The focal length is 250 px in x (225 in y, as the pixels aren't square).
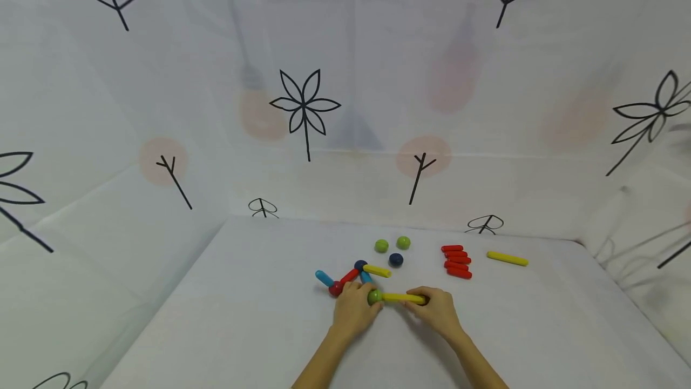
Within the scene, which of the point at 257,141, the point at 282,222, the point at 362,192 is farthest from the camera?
the point at 282,222

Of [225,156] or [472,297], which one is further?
[225,156]

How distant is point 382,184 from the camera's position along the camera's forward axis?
0.62 m

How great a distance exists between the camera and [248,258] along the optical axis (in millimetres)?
685

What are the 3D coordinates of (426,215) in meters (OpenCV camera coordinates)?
(0.243, 0.063, 0.684)

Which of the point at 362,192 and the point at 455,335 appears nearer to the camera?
the point at 455,335

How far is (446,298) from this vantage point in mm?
456

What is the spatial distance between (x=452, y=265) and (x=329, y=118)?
47.2 cm

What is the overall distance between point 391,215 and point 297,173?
0.943 ft

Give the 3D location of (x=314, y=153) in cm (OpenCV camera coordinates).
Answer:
(-5.0, -10.5, 58.8)

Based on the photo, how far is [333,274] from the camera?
0.64 metres

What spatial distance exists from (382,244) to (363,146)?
0.932ft

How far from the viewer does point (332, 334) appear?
43.3cm

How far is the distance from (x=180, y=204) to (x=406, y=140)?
0.56 m

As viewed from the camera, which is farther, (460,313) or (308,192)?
(308,192)

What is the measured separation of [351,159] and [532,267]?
0.51m

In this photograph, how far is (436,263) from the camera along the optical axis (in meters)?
0.62

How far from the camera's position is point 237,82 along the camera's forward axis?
0.49 meters

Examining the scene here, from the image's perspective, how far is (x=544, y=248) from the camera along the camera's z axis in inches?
25.80

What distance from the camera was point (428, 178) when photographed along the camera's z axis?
0.59 metres

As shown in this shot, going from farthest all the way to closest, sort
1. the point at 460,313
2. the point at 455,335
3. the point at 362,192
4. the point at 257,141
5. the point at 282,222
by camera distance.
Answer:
the point at 282,222, the point at 362,192, the point at 257,141, the point at 460,313, the point at 455,335

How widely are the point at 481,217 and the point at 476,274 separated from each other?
0.17 metres

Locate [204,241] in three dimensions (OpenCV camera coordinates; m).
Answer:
(-0.364, 0.143, 0.697)
